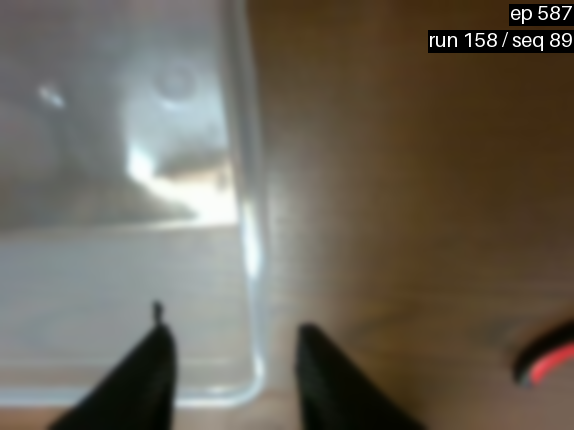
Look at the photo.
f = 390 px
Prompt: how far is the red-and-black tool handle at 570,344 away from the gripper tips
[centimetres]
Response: 26.2 cm

